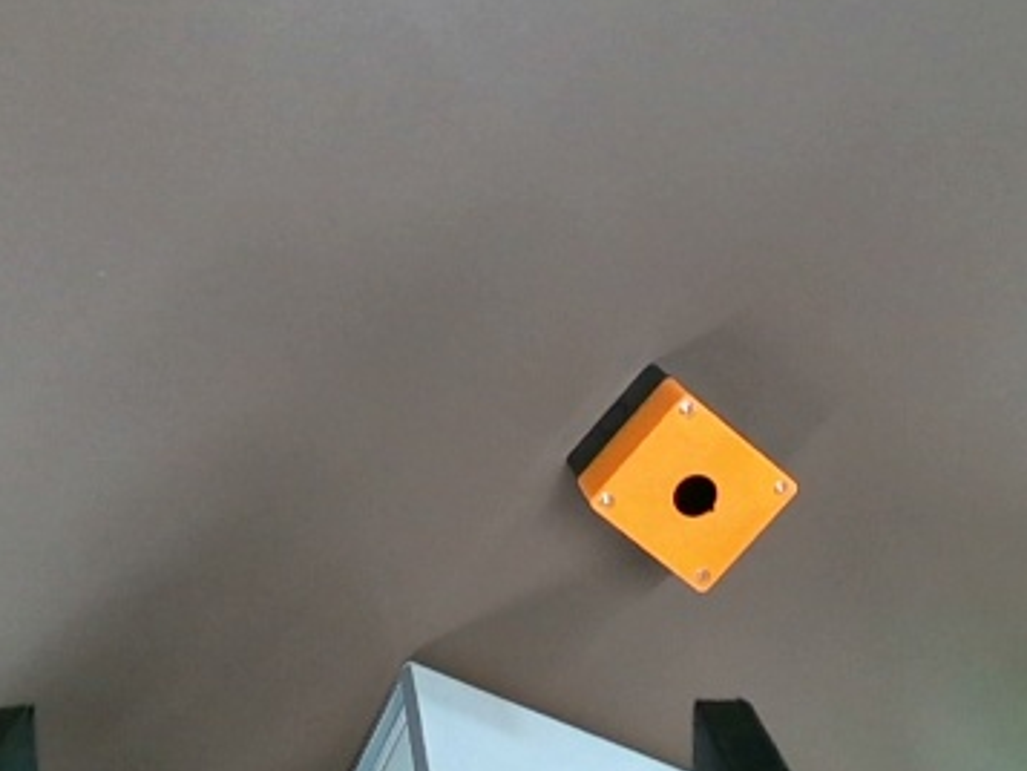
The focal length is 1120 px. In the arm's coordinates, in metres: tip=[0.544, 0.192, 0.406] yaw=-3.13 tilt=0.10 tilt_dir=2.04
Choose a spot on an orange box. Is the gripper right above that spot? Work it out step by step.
Orange box: pixel (665, 470)
Where the gripper would land: (371, 267)
Gap right in the image ≈ 0.138 m
Gap up in the image ≈ -0.091 m
Image right, in the arm's axes = (cos(yaw), sin(yaw)) = (cos(-3.13), sin(-3.13)) = (-1.000, -0.012)
Image up, in the arm's axes = (-sin(yaw), cos(yaw)) = (0.012, -1.000)
Move = gap right × image right + gap up × image up = 0.138 × (-1.000, -0.012) + (-0.091) × (0.012, -1.000) = (-0.139, 0.089) m
New position = tip + move = (0.544, 0.192) + (-0.139, 0.089) = (0.405, 0.281) m
Distance to move = √((-0.139)² + 0.089²) = 0.165 m
Lined up (within 0.02 m)? 0.165 ≥ 0.02, so no
